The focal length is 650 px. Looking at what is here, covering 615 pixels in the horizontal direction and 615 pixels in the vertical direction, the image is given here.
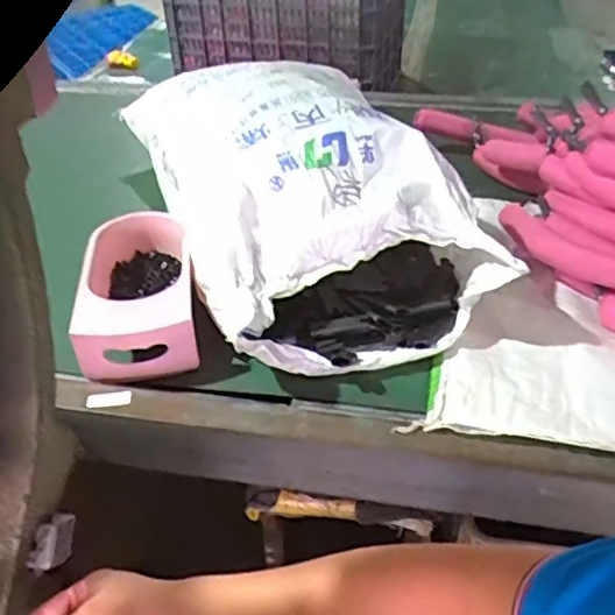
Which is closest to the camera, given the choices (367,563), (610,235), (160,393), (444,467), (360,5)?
(367,563)

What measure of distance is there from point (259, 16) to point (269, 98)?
2.654 ft

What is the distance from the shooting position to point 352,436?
0.751 metres

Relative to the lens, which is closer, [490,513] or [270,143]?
[490,513]

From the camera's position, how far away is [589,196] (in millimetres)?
1063

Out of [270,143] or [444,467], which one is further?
[270,143]

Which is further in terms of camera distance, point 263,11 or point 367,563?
point 263,11

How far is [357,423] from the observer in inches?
30.58

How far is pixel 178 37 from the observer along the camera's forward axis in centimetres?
173.0

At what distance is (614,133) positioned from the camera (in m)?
1.076

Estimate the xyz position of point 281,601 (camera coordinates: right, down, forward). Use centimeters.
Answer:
(-1.7, 19.1, 42.3)

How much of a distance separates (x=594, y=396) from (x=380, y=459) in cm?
27.7

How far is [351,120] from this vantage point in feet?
3.037

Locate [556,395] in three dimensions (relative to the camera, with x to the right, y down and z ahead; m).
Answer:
(0.302, 0.107, 0.792)

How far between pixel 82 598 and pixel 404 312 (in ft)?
1.875

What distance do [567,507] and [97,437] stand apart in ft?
1.887

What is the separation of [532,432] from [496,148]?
735mm

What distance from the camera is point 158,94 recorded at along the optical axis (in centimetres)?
124.9

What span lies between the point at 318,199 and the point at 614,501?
1.600 ft

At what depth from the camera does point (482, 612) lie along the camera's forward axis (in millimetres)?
368

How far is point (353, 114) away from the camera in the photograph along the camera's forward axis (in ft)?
3.054

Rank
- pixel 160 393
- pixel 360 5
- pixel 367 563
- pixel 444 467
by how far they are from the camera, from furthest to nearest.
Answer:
pixel 360 5 > pixel 160 393 > pixel 444 467 > pixel 367 563

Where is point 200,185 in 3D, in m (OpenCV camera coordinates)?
(-0.153, -0.174, 0.934)
